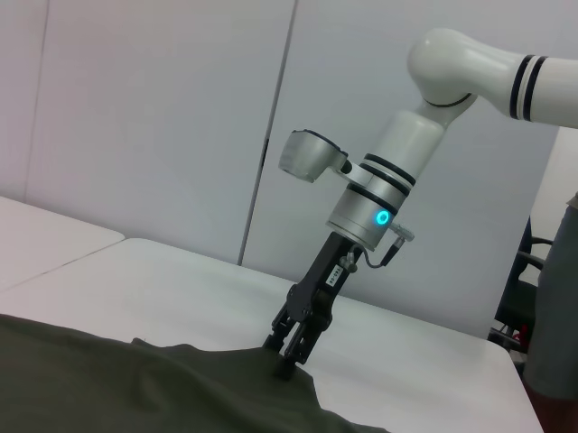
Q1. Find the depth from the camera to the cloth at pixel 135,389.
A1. Around 45.8 centimetres.

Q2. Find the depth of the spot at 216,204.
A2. Around 86.7 centimetres.

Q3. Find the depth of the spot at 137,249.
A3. Around 83.4 centimetres.

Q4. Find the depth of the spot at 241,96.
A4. Around 82.6 centimetres.

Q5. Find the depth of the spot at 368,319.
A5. Around 76.8 centimetres.

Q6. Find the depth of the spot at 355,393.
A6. Around 56.2 centimetres.

